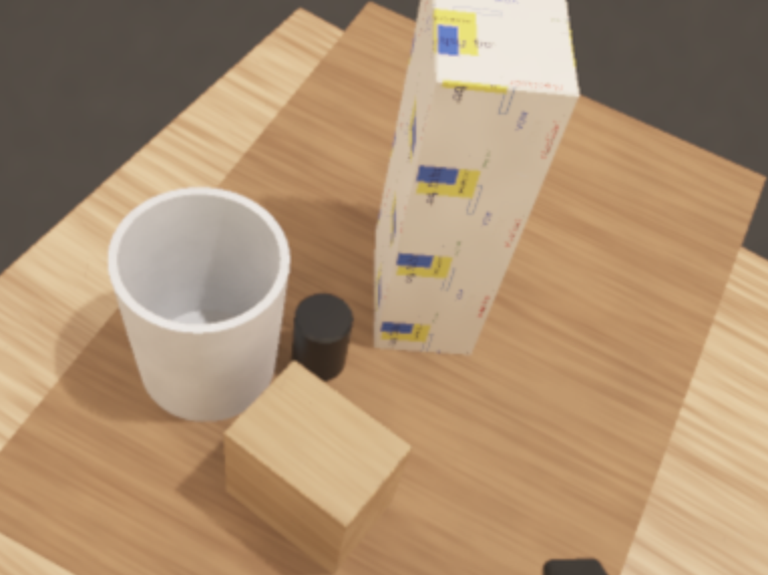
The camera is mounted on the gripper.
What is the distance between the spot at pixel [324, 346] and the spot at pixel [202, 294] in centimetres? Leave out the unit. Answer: 7.6
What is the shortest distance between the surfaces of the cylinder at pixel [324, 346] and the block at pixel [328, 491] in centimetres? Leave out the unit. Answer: 2.7
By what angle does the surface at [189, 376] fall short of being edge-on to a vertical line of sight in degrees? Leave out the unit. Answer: 3
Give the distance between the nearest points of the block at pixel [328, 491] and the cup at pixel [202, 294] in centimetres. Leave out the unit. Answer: 1.7
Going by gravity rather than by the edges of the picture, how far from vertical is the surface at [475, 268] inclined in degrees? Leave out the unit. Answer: 0
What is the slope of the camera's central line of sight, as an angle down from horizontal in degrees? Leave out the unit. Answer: 55
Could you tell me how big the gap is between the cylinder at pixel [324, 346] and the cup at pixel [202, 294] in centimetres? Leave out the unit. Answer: 0.6
